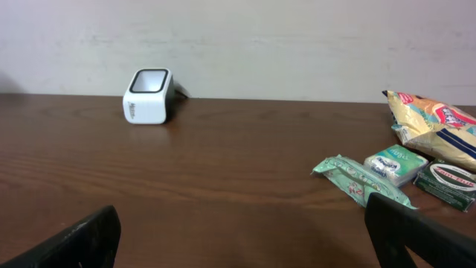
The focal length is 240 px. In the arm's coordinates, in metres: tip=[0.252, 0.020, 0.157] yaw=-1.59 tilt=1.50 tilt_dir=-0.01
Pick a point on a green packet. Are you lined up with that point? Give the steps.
Green packet: pixel (355, 179)
Where the gripper would land, going straight down: below the image
Gap right in the image ~ 0.148 m
Gap up in the image ~ 0.171 m
Image right, in the arm's axes = (cos(yaw), sin(yaw)) = (cos(-1.59), sin(-1.59)) = (-0.019, -1.000)
Image up, in the arm's axes = (-sin(yaw), cos(yaw)) = (1.000, -0.019)
Move = gap right * image right + gap up * image up = 0.148 * (-0.019, -1.000) + 0.171 * (1.000, -0.019) = (0.168, -0.151) m
Goal = tip + move = (0.252, 0.020) + (0.168, -0.151) = (0.420, -0.131) m
Length of the move = sqrt(0.168**2 + (-0.151)**2) = 0.226 m
Lined up (within 0.02 m)? 0.226 >= 0.02, so no
